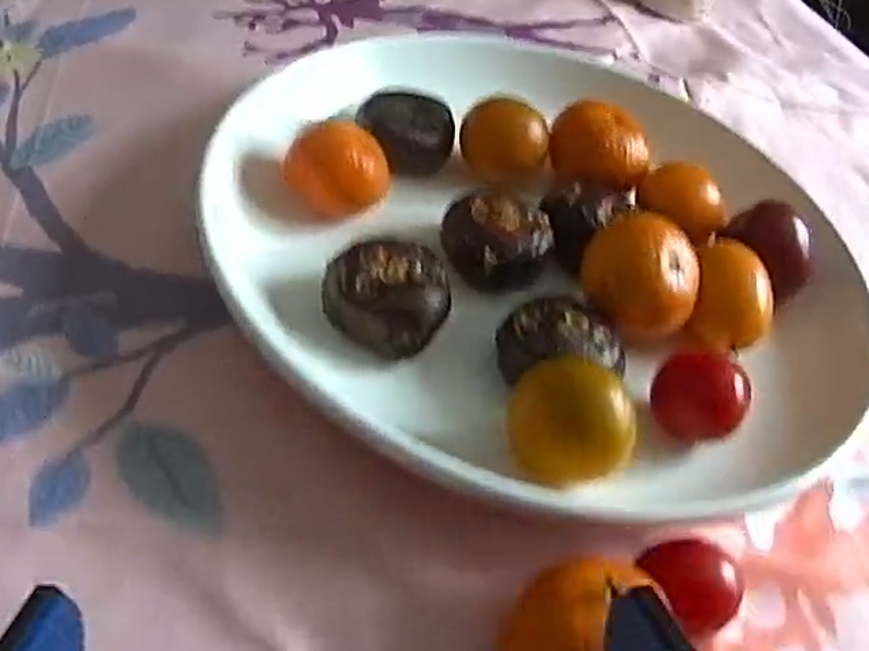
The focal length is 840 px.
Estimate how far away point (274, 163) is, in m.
0.305
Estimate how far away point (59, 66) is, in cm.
37.2
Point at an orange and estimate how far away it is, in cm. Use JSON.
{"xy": [640, 266], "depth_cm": 25.4}
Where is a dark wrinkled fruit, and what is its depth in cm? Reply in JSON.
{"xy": [389, 298], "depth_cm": 25.5}
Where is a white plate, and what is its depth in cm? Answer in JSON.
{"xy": [435, 409], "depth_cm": 25.2}
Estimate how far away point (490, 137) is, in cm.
31.4
